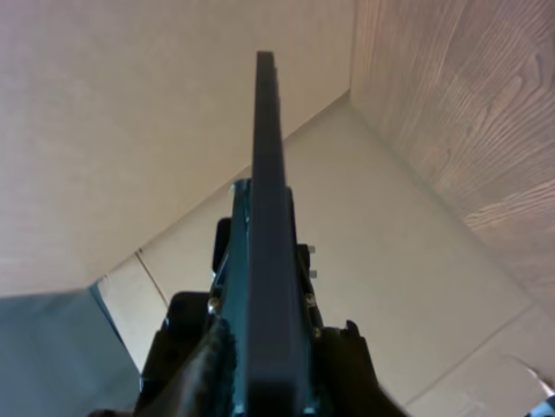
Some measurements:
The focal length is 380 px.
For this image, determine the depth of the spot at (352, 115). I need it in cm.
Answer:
87.8 centimetres from the camera.
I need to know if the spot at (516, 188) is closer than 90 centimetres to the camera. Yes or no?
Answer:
Yes.
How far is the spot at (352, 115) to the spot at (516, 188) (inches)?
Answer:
Estimated: 16.9 inches.
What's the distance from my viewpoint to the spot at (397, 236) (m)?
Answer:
It's about 0.849 metres away.
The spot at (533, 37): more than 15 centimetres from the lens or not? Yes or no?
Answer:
Yes.
